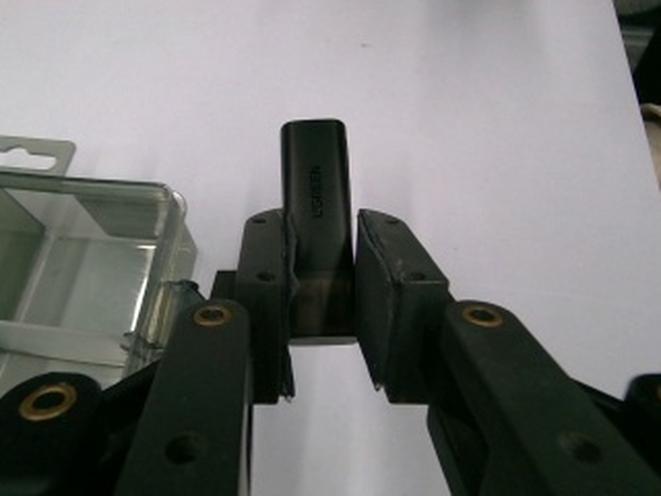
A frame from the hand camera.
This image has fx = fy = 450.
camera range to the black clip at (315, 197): 10 centimeters
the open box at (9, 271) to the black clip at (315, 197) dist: 12 centimeters
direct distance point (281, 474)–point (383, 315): 9 centimeters
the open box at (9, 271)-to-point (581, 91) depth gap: 6 centimeters
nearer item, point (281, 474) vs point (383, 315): Point (383, 315)
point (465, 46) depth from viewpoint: 22 centimeters
